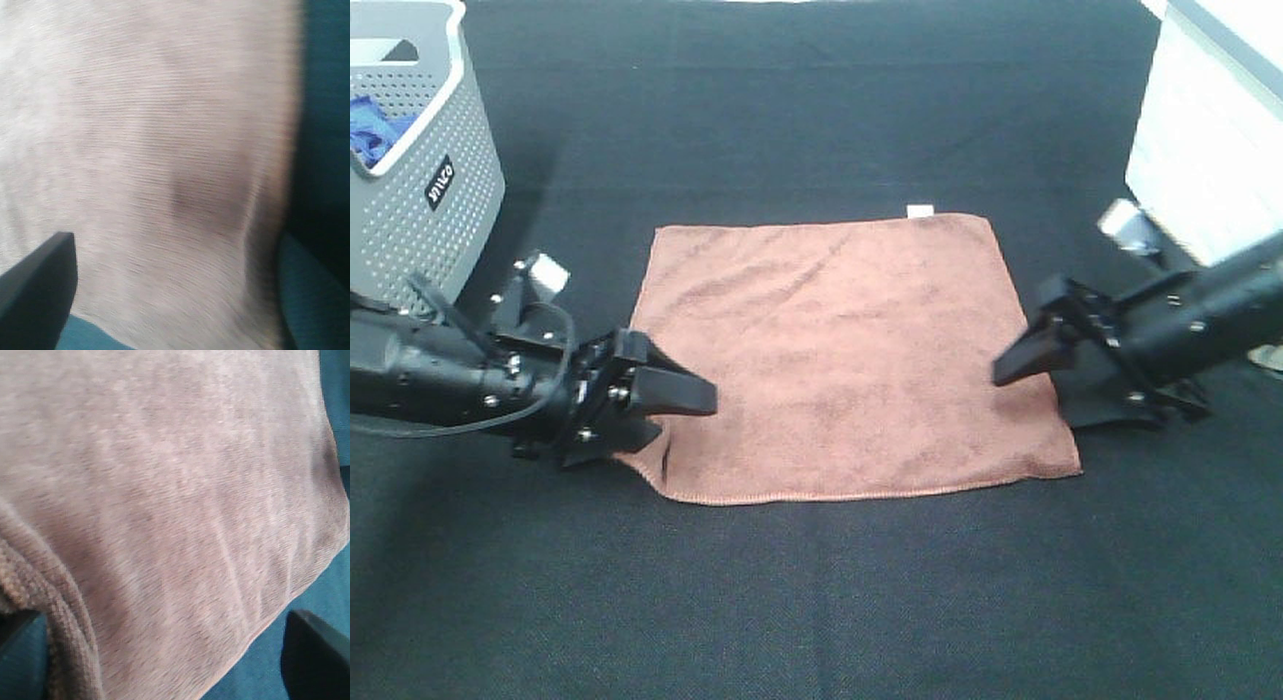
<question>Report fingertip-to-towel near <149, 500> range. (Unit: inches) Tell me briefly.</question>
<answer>2.2 inches away.</answer>
